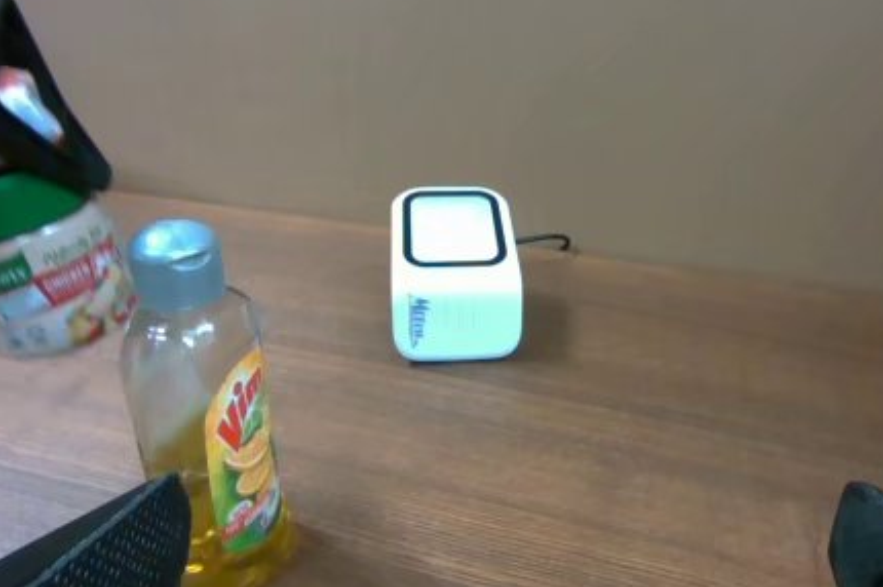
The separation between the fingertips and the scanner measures 14.2 inches.
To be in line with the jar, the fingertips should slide 7.6 inches to the left.
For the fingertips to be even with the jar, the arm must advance 6.6 inches.
